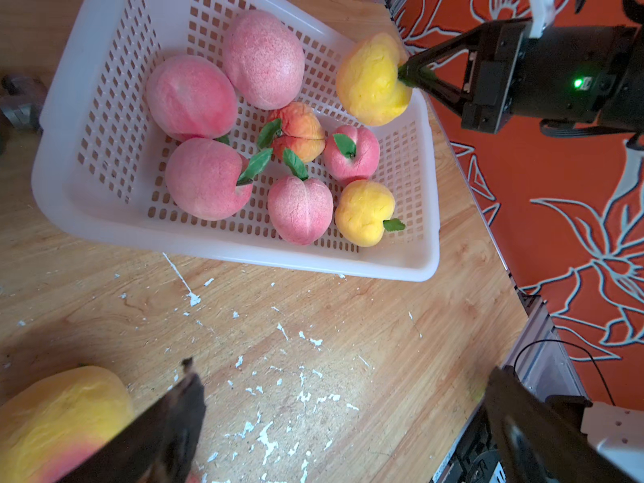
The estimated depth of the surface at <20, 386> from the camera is 22 cm.
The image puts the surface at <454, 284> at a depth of 47 cm.
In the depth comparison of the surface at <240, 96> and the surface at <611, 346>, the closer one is the surface at <240, 96>.
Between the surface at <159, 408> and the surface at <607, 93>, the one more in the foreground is the surface at <159, 408>.
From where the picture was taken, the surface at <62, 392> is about 18 cm away.
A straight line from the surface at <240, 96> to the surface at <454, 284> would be 44 cm long.
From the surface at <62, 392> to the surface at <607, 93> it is 40 cm.
